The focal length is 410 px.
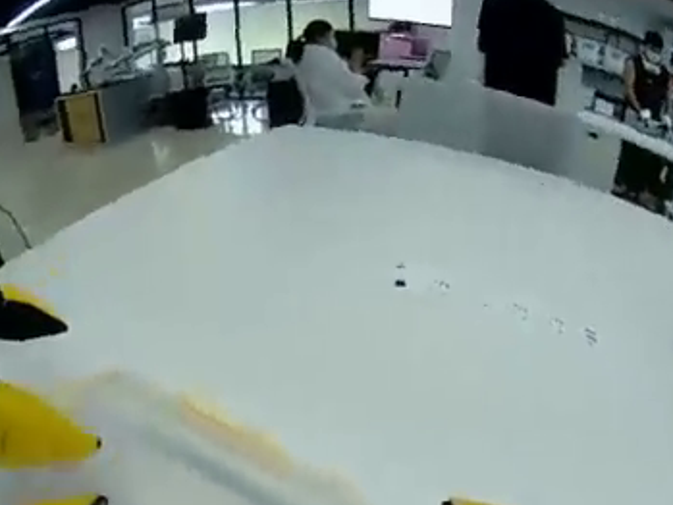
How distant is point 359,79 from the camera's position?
217.9cm

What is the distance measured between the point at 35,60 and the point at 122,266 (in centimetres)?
632.8

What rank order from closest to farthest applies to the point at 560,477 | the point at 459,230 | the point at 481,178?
the point at 560,477, the point at 459,230, the point at 481,178

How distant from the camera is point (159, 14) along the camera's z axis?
4900mm

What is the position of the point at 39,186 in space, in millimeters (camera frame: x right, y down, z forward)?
(-2769, -741, 3086)

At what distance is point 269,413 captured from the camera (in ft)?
0.87

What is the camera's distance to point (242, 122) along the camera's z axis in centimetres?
435.5

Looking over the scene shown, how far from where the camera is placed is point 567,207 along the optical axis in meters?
0.63

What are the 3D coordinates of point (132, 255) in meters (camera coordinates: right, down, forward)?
(-0.249, -0.001, 0.454)

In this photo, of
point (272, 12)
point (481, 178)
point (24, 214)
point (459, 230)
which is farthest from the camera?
point (272, 12)

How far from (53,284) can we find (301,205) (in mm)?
351

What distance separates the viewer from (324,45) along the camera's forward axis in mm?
2178

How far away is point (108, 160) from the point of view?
3502 millimetres

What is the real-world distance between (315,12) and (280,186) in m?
4.98

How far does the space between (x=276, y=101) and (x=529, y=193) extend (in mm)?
3769

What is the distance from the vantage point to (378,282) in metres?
0.41

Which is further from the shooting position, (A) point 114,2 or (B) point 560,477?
(A) point 114,2

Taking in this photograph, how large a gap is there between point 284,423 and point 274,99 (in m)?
4.17

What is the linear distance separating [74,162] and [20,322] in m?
4.40

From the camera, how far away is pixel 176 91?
4.29 metres

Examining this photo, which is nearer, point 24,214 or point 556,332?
point 556,332

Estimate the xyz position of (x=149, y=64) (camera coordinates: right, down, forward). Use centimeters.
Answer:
(-230.5, -256.2, 451.4)

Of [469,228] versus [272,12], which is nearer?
[469,228]
